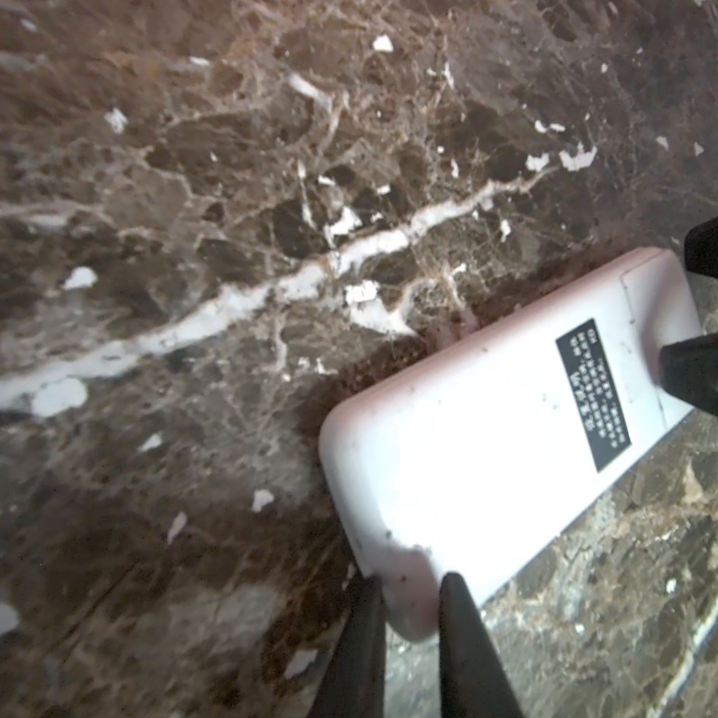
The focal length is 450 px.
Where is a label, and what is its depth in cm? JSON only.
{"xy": [580, 345], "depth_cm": 12.4}
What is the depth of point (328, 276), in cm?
11.0
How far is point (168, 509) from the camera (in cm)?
8.8
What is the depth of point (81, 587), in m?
0.08
